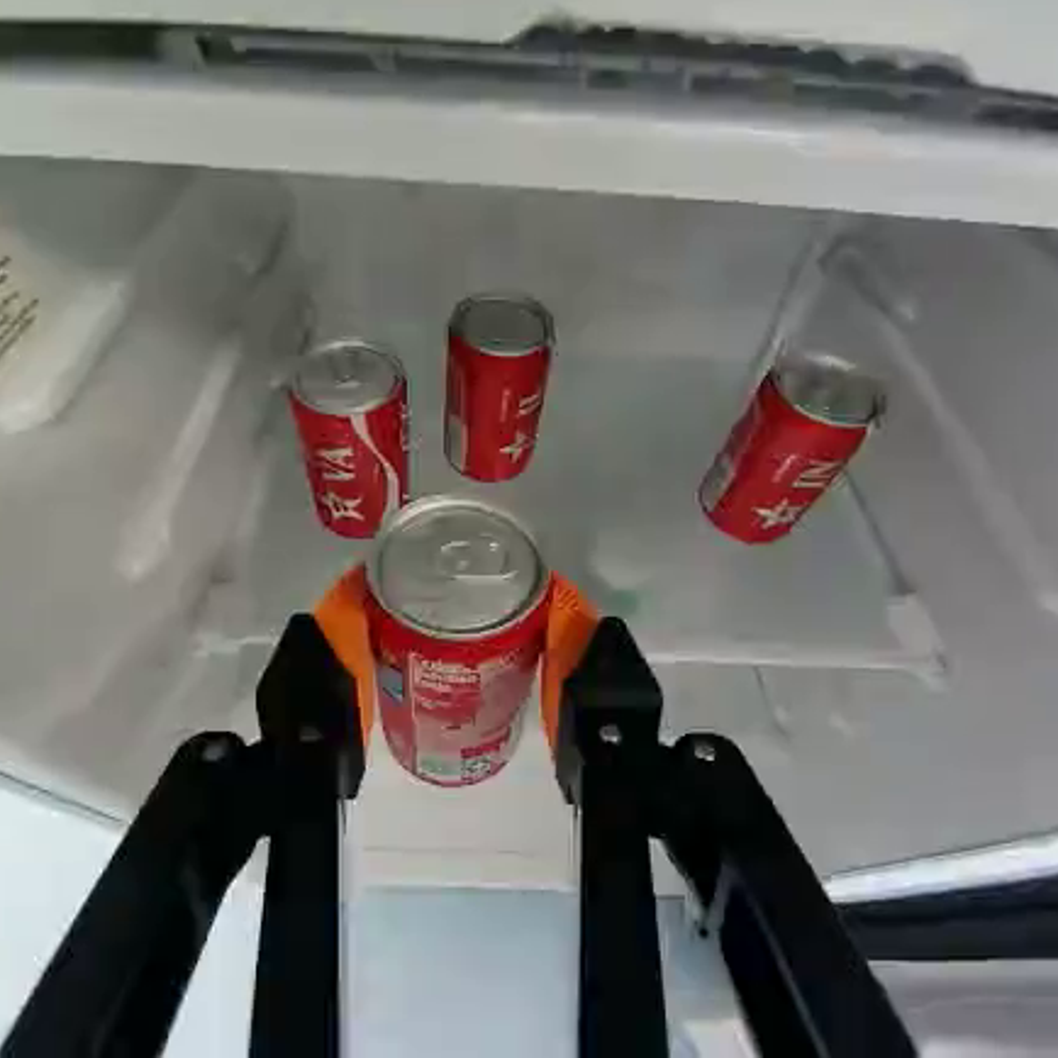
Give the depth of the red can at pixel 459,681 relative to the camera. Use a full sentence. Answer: The distance between the lens and the red can at pixel 459,681 is 0.165m.
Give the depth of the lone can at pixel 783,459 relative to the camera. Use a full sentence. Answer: The distance between the lens and the lone can at pixel 783,459 is 0.291m.
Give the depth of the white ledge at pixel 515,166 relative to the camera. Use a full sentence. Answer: The distance between the lens and the white ledge at pixel 515,166 is 0.122m.
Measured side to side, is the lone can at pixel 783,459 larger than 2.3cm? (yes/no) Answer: yes
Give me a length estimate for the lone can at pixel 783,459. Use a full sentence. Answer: In real life, the lone can at pixel 783,459 is about 0.109m long.
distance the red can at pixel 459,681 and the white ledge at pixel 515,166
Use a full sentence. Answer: The red can at pixel 459,681 and the white ledge at pixel 515,166 sit about 0.130m from each other.
